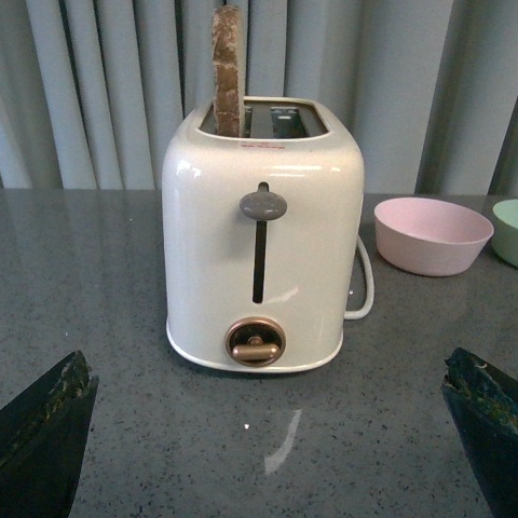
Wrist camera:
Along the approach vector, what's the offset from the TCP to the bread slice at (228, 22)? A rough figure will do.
243 mm

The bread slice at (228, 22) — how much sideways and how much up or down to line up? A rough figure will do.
4 mm to the left; 67 mm up

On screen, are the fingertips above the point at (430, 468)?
yes

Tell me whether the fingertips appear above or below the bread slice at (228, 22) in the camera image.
below

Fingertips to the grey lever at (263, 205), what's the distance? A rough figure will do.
121 mm

